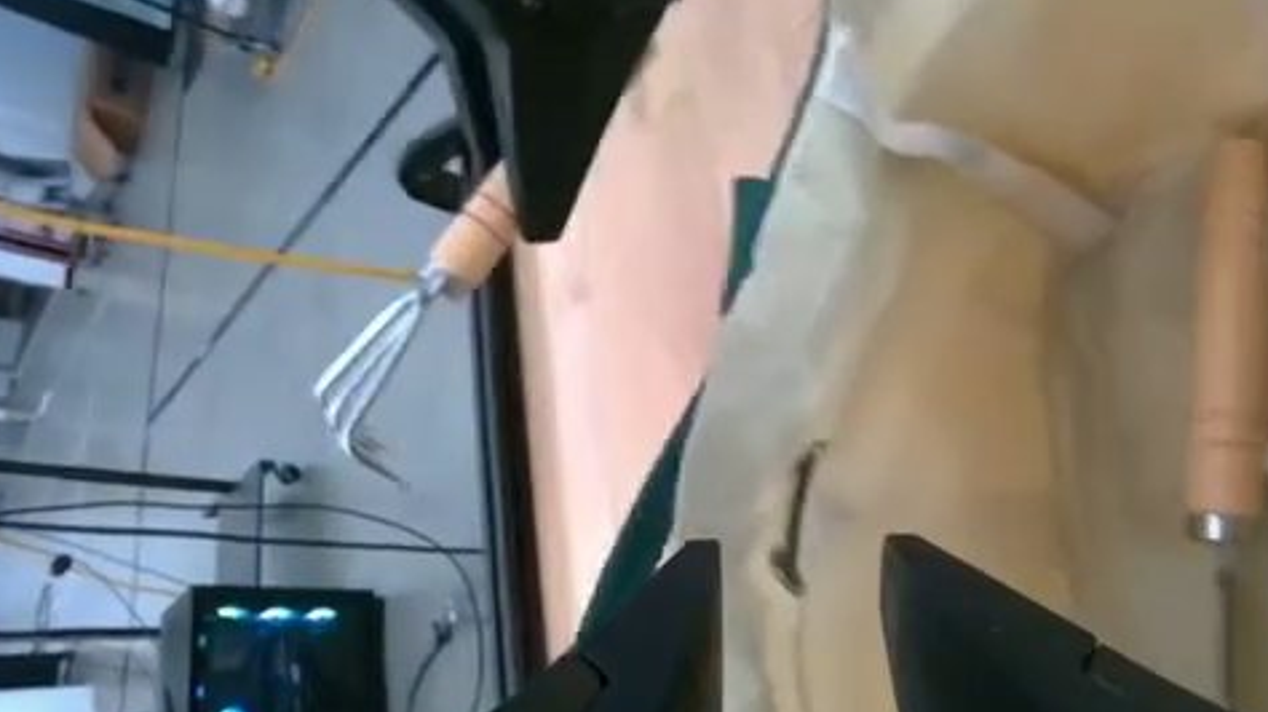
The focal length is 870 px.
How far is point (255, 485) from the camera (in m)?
2.957
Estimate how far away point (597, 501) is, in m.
0.407
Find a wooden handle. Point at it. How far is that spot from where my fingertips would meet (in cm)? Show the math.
Where the fingertips would meet: at (794, 567), depth ≈ 11.0 cm
Wooden handle: at (1237, 271), depth ≈ 22.1 cm
Ahead = object depth - fingertip depth = 22.1 - 11.0 = 11.1 cm
Right of the fingertips ≈ 12.4 cm
Down from the fingertips ≈ -5.6 cm
Distance = √(ahead² + right² + down²) = √(11.1² + 12.4² + (-5.6)²) = 17.6 cm
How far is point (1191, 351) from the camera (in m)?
0.230
